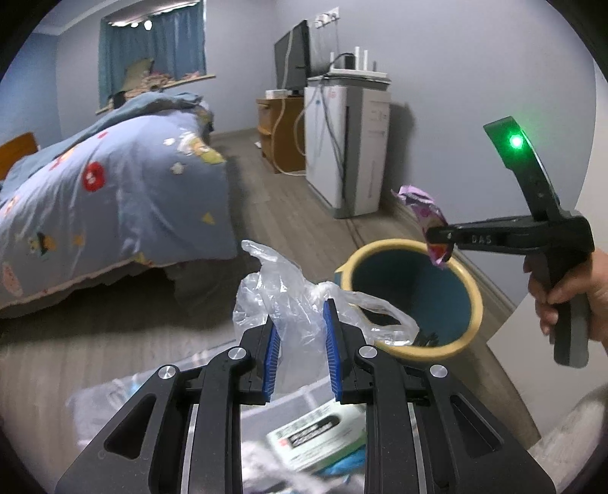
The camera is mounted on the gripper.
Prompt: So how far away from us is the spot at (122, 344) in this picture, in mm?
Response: About 507 millimetres.

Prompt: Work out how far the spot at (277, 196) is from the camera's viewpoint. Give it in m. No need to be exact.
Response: It's about 1.21 metres away.

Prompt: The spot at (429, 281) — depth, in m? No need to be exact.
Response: Somewhere near 0.45 metres.

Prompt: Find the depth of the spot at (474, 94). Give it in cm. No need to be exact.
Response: I'd estimate 44 centimetres.

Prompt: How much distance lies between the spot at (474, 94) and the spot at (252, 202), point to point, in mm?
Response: Approximately 1087 millimetres.

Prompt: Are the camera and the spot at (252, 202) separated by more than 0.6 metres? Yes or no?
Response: Yes

